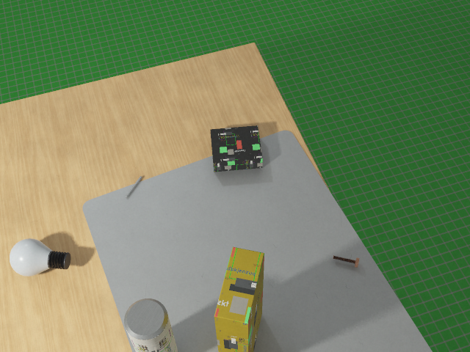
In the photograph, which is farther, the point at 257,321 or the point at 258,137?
the point at 258,137

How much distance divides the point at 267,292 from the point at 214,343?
0.354ft

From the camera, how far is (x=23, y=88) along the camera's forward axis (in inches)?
92.18

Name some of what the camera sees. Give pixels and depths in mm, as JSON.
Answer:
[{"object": "can", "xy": [150, 327], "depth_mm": 737}, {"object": "bulb", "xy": [36, 257], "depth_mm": 894}]

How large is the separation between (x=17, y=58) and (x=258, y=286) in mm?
2014

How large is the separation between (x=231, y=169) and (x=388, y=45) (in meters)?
1.612

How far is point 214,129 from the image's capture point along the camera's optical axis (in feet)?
3.441

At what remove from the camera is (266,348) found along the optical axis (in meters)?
0.856

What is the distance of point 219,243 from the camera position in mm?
953

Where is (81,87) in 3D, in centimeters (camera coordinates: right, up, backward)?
(-28.5, 16.5, -115.1)

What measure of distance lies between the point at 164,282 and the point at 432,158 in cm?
144.5

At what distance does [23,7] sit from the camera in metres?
2.611

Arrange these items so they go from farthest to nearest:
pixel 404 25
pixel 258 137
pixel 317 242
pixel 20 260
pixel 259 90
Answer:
pixel 404 25
pixel 259 90
pixel 258 137
pixel 317 242
pixel 20 260

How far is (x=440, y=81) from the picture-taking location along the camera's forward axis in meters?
2.321

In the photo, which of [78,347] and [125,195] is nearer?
[78,347]

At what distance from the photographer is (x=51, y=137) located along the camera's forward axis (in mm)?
1083

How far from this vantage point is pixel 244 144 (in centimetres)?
102.8

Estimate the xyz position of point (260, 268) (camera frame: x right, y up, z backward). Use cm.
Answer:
(3.0, -10.9, -72.2)
